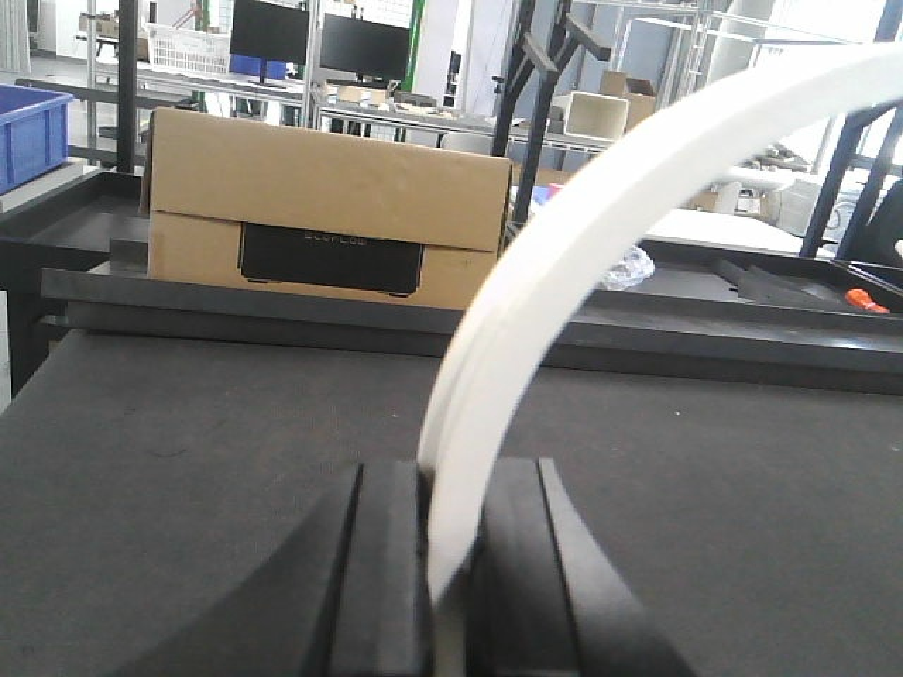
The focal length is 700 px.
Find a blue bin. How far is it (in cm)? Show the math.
Pixel: (28, 134)
Edges: (37, 89), (37, 177)
Size in the image = 177 - 89 = 88 px
Real size: about 19.6 cm
Distance from the camera = focal length * real size / size in the image = 700 * 19.6 / 88 = 155.9 cm
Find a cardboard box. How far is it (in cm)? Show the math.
Pixel: (326, 213)
Edges: (150, 192), (503, 236)
Size in the image = sqrt((503 - 150)^2 + (236 - 192)^2) = 356 px
Real size: about 45.2 cm
Distance from the camera = focal length * real size / size in the image = 700 * 45.2 / 356 = 88.9 cm
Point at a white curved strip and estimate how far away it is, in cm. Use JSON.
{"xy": [565, 240], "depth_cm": 8.5}
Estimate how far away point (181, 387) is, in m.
0.803
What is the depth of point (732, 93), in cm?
8.5
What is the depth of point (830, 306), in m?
1.747
